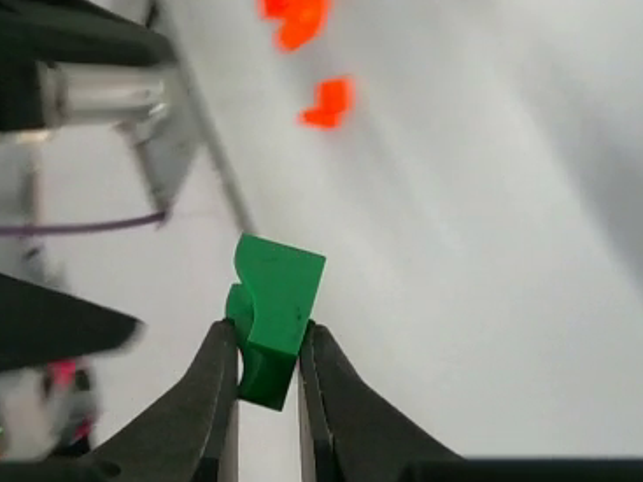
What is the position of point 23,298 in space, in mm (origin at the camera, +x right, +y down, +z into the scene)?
(-96, 19, 218)

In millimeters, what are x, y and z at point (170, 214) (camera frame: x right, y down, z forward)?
(-126, -22, 569)

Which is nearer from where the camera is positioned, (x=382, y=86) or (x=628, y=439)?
(x=628, y=439)

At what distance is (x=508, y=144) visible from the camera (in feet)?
0.885

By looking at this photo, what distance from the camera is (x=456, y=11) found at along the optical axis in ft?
0.923

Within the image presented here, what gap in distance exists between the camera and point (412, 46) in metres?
0.305

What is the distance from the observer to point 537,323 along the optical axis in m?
0.271

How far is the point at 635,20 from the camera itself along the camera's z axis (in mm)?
220

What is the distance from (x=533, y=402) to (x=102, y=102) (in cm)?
38.9

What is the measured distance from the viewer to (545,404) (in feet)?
0.900

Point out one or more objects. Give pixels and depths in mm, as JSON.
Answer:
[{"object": "green lego", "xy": [277, 312], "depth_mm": 132}]

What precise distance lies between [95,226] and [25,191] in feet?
1.302

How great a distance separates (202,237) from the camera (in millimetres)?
522

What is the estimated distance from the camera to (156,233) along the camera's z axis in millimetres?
604

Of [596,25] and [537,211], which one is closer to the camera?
[596,25]

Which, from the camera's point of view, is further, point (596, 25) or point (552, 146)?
point (552, 146)

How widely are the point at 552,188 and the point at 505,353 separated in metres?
0.074
